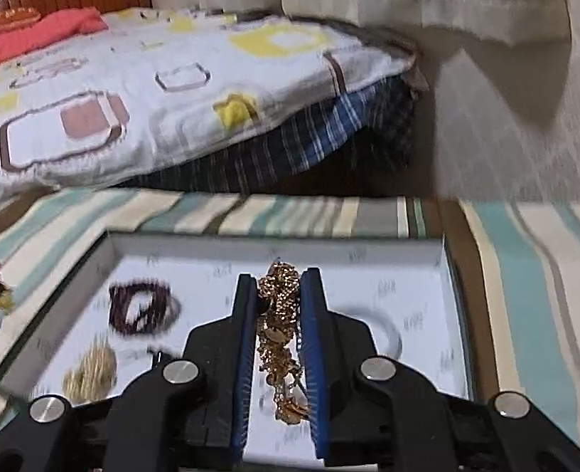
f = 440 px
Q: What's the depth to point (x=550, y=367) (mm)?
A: around 270 millimetres
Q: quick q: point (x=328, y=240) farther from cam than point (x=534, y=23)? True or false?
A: false
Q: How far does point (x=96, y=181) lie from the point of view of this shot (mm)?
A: around 675 millimetres
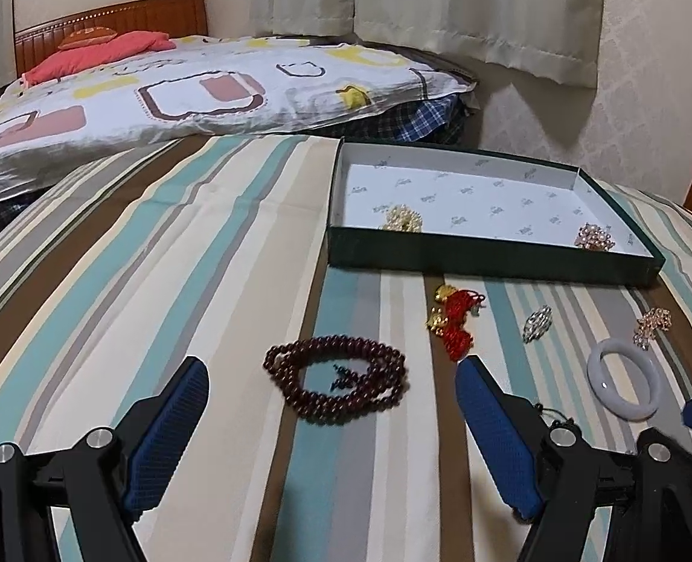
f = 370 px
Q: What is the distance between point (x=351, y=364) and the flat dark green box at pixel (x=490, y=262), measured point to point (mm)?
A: around 139 millimetres
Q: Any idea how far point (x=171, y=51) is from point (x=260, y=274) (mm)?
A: around 1846 millimetres
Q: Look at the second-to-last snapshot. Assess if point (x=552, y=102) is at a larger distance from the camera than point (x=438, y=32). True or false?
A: false
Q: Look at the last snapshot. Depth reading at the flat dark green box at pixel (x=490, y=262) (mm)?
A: around 274 millimetres
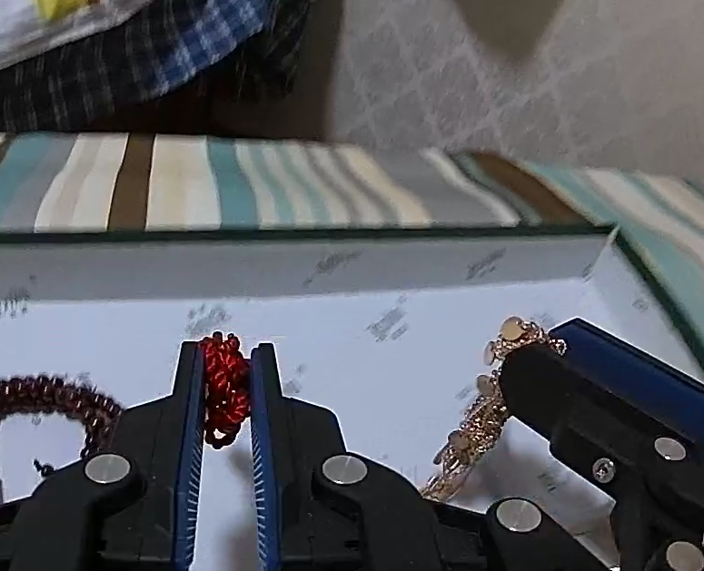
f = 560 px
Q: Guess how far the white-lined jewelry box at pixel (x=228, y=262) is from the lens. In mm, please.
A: around 205 millimetres
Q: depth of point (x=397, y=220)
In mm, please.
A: around 271 millimetres
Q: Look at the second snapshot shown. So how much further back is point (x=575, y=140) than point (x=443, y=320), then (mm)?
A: around 595 millimetres
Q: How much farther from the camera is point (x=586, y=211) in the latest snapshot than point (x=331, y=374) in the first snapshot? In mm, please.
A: 272 millimetres
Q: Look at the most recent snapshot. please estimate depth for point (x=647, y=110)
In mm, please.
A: around 691 millimetres
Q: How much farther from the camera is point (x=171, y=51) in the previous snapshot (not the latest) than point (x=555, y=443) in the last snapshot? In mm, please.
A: 1357 millimetres
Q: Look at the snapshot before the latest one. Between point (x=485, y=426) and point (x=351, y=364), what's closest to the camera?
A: point (x=485, y=426)
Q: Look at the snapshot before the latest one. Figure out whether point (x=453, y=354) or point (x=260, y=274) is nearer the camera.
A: point (x=453, y=354)
